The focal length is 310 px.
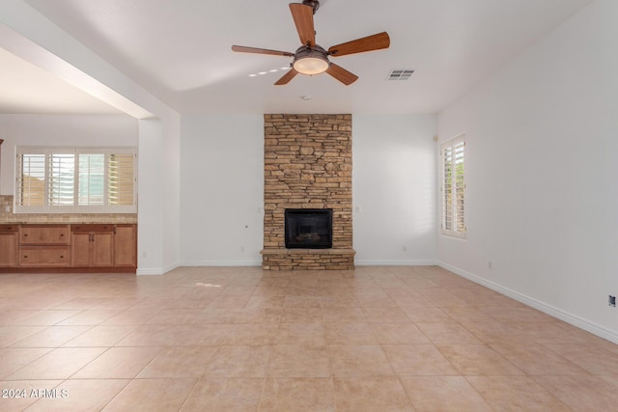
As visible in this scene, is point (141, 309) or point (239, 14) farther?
point (141, 309)

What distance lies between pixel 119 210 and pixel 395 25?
18.9ft

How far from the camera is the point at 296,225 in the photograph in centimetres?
635

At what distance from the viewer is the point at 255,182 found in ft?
21.0

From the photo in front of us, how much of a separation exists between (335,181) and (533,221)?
11.4 feet

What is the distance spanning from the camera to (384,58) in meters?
3.94

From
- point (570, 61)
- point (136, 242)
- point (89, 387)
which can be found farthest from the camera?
point (136, 242)

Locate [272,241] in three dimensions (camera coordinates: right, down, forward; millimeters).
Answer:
(-734, 724, 6332)

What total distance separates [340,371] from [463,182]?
13.9 feet

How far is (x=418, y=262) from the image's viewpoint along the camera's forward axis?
6.37 metres

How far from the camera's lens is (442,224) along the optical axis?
6.17 meters

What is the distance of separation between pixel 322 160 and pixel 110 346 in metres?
4.70

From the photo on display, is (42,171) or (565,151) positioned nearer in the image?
(565,151)

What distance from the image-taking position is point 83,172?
20.1 feet

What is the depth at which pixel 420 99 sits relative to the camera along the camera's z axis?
18.1 feet

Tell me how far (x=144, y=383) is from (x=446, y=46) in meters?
4.41

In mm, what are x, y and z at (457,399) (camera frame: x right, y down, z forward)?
(918, 1202, 1935)

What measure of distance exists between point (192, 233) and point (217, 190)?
1.02m

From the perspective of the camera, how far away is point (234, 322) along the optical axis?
10.7 ft

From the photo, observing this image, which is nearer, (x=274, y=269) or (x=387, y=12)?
(x=387, y=12)

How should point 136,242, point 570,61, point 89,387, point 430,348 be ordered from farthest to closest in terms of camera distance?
point 136,242, point 570,61, point 430,348, point 89,387

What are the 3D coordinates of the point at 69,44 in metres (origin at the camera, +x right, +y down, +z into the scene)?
(-2.60, -1.75, 3.39)

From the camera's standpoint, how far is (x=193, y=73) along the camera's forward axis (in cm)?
438
